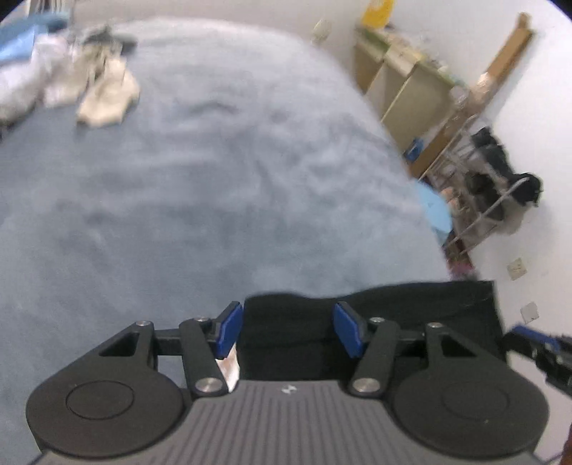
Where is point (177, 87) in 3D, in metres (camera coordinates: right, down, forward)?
(-0.232, -0.330, 0.453)

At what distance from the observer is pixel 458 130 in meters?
1.150

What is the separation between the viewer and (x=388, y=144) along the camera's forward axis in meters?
0.578

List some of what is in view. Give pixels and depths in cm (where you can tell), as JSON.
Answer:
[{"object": "black garment", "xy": [411, 315]}, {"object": "blue bed", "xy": [215, 179], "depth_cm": 35.1}]

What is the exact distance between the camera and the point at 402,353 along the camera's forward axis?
8.4 cm

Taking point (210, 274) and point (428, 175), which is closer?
point (210, 274)

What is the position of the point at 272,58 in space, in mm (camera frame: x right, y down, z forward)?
(-49, -580, 679)

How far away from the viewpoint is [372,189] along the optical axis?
45.1 centimetres

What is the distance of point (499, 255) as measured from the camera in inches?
40.30

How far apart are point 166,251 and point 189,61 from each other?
0.559 meters

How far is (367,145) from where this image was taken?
535 millimetres

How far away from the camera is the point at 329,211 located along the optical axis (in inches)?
15.12

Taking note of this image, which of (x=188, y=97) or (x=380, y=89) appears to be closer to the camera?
(x=188, y=97)

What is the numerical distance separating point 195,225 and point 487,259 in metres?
1.400

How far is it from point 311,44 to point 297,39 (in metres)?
0.066

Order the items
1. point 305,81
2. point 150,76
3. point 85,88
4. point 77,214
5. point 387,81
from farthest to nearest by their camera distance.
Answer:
point 387,81, point 305,81, point 150,76, point 85,88, point 77,214

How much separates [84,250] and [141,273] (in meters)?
0.083

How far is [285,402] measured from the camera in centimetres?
5.4
